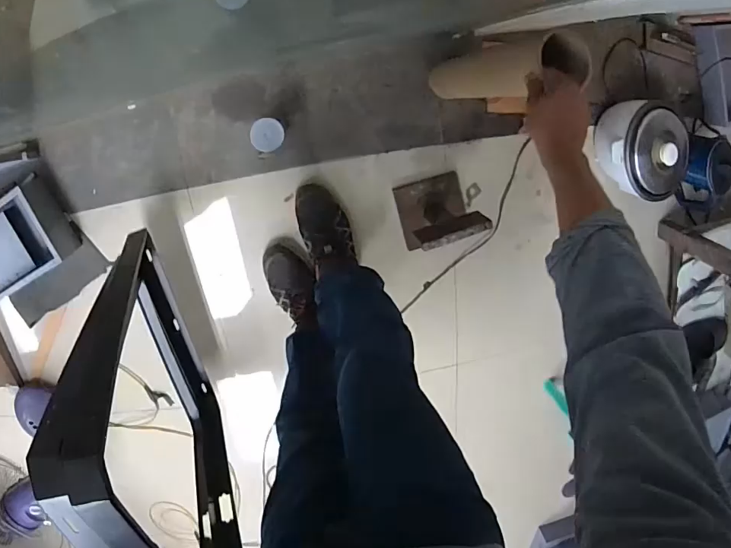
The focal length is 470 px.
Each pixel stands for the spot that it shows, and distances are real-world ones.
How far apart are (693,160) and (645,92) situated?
1.108 feet

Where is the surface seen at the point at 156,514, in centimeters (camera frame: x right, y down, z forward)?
(-67.5, 85.0, 134.7)

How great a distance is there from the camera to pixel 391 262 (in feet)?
3.759

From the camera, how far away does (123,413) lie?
3.822 ft

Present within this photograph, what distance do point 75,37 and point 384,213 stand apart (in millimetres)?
840

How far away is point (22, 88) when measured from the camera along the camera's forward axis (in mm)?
814

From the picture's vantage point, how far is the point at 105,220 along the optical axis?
3.163 ft

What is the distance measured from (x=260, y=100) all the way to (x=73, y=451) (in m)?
0.826

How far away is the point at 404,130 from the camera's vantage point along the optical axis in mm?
1053

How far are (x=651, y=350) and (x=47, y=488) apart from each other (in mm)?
484

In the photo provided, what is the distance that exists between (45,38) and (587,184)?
3.652 ft

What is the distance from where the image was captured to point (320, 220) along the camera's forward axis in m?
1.035

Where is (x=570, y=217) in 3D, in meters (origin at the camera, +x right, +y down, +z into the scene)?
(0.216, -0.054, 0.454)

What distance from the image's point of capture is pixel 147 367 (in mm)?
1147

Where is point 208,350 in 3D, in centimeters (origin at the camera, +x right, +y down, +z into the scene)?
(-39.5, 20.1, 114.5)

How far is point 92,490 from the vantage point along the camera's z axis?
1.005 ft

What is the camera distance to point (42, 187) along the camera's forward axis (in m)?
0.907
